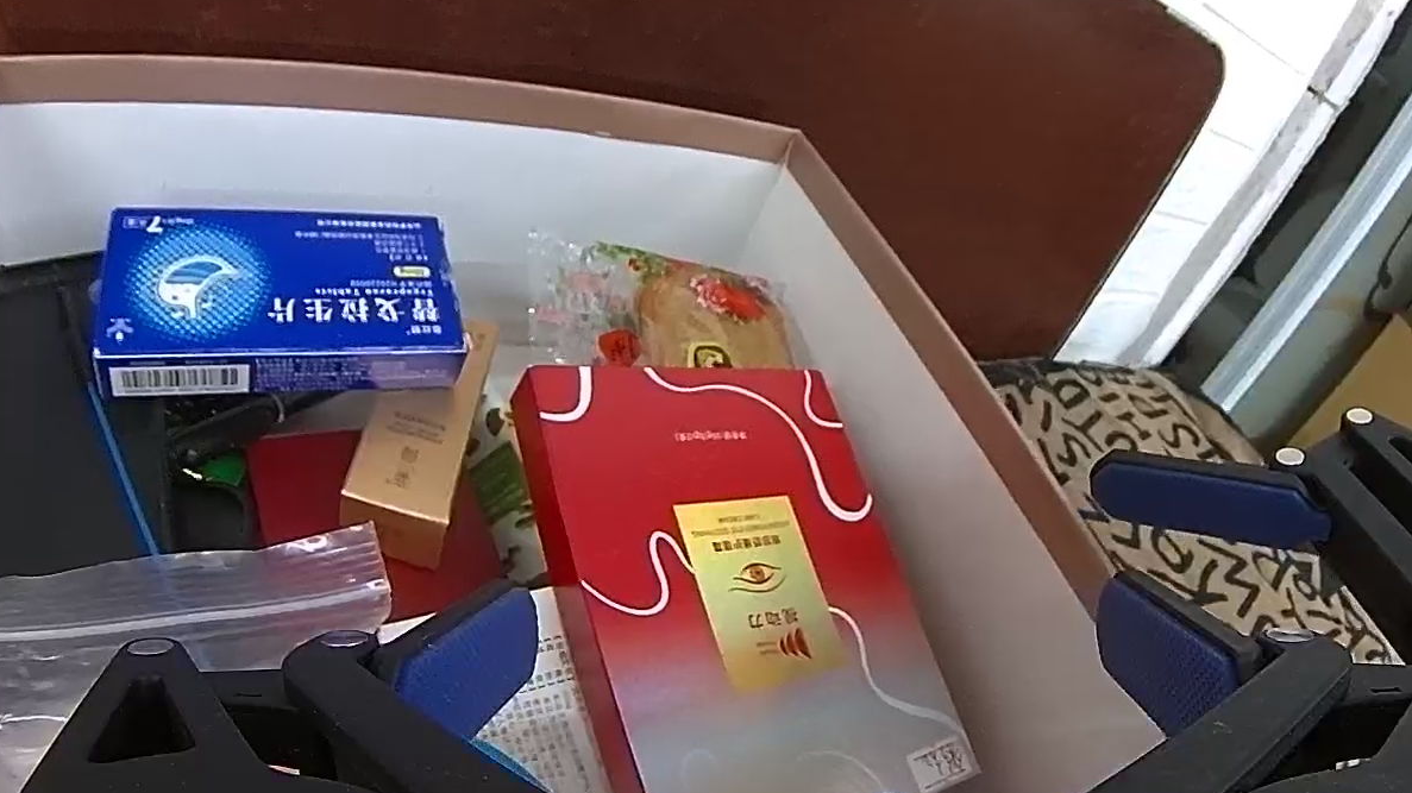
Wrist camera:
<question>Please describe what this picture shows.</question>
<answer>An open box with white inner walls holds assorted items, including a blue medicine carton, a red and silver box with a gold label, a gold-coloured carton and a wrapped food item, with dark gripper parts bearing blue pads in the foreground.</answer>
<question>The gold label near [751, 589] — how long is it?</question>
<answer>Roughly 51 mm.</answer>
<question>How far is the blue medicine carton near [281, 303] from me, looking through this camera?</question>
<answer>Roughly 212 mm.</answer>
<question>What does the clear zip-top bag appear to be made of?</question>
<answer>Transparent plastic</answer>
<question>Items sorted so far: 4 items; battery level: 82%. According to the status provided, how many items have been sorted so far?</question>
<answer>4 items have been sorted so far.</answer>
